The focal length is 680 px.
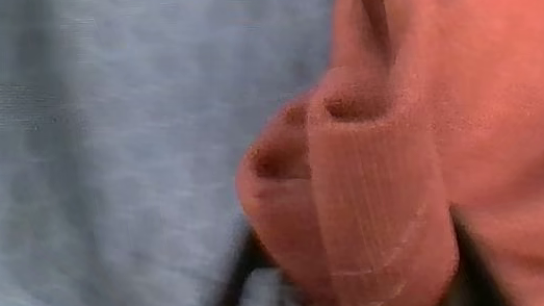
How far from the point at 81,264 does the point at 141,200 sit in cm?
1.9

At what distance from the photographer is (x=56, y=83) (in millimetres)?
141

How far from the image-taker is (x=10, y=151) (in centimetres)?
13.9

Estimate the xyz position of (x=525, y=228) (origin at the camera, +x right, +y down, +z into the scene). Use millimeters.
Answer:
(54, 16, 141)

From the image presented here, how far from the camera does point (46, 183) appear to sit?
0.464ft

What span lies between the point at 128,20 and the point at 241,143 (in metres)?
0.034

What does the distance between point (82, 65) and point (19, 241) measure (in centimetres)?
3.9

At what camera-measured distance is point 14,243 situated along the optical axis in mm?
140

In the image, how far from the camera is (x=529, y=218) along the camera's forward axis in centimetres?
14.2

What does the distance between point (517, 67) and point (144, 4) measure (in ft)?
0.259

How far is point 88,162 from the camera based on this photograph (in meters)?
0.144

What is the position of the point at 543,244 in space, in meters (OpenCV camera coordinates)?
(0.059, 0.020, 0.143)

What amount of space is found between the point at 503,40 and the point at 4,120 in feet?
0.337

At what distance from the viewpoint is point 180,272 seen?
0.493ft

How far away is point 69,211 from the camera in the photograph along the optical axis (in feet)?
0.469

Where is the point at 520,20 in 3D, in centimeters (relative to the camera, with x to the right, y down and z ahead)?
(5.2, -2.7, 14.3)

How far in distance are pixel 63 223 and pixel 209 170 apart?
0.033m

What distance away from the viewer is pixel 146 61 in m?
0.145
